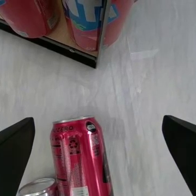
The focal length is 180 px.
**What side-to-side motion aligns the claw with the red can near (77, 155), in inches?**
left: 0.6 in

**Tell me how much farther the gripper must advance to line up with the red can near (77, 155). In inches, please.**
about 2.2 in

